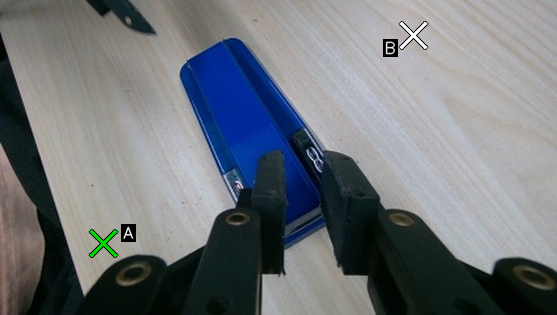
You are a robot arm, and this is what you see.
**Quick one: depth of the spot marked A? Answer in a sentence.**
The spot marked A is at a depth of 17.2 cm.

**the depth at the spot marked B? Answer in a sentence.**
Measured from the camera, the spot marked B is 18.2 cm away.

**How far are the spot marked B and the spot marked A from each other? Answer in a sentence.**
distance from the spot marked B to the spot marked A is roughly 23.3 cm

